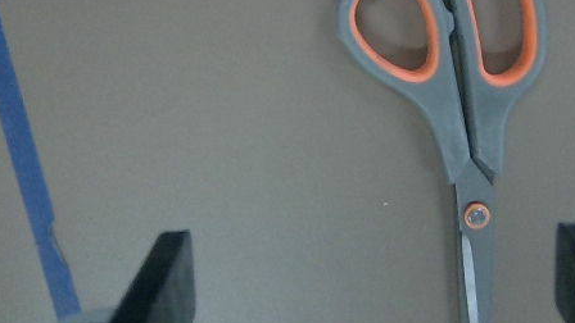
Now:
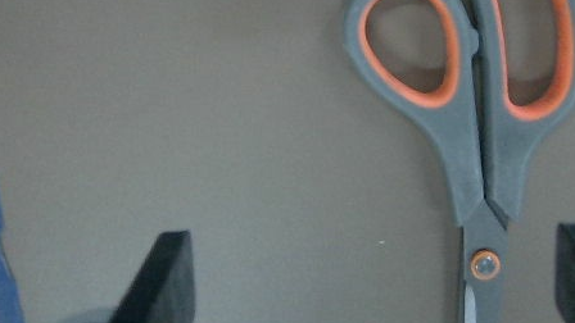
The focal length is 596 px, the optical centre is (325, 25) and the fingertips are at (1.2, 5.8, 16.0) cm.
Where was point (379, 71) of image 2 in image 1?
[370, 54]
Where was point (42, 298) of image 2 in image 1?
[93, 279]
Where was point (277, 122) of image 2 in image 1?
[286, 107]
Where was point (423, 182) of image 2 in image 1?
[417, 147]
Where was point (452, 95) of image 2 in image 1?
[434, 69]
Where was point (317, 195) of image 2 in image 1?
[327, 168]
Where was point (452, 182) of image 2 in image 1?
[441, 145]
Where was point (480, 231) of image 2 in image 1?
[470, 186]
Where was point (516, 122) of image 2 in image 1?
[492, 88]
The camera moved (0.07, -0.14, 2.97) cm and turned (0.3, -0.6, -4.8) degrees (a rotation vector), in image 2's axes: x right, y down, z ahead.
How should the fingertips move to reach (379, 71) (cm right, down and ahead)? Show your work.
In image 1: (370, 54)
Lens distortion: small
Corrected for the turn = (370, 54) rotated by (-0.3, 0.6, 4.8) degrees = (374, 61)
Disparity in y = 61 - 71 = -10 px
Pixels from centre = 61 - 25 = 36 px
Depth = (focal length · move down - pixels from centre · move ahead) / disparity = (596 · (-0.14) - 36 · 2.97) / (-10) = (-83.44 - 106.92) / (-10) = -190.36 / (-10) = 19.0 cm
Right of the camera = (x - centre x) · depth / focal length = (379 - 325) · 19.0 / 596 = 1.7 cm
Down from the camera = (y - centre y) · depth / focal length = (71 - 25) · 19.0 / 596 = 1.5 cm
From the fingertips = (right, down, depth) - fingertips = (1.7, 1.5, 19.0) - (1.2, 5.8, 16.0) = (0.5, -4.3, 3.0) cm
Between the fingers? no
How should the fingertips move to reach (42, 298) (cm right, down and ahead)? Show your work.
In image 1: (93, 279)
Lens distortion: small
Corrected for the turn = (93, 279) rotated by (-0.3, 0.6, 4.8) degrees = (79, 262)
Disparity in x = 79 - 42 = 37 px
Pixels from centre = 79 - 325 = -246 px
Depth = (focal length · move right - pixels from centre · move ahead) / disparity = (596 · 0.07 - (-246) · 2.97) / 37 = (41.72 - (-730.62)) / 37 = 772.34 / 37 = 20.9 cm
Right of the camera = (x - centre x) · depth / focal length = (42 - 325) · 20.9 / 596 = -9.9 cm
Down from the camera = (y - centre y) · depth / focal length = (298 - 25) · 20.9 / 596 = 9.6 cm
From the fingertips = (right, down, depth) - fingertips = (-9.9, 9.6, 20.9) - (1.2, 5.8, 16.0) = (-11.1, 3.8, 4.9) cm
Between the fingers? no
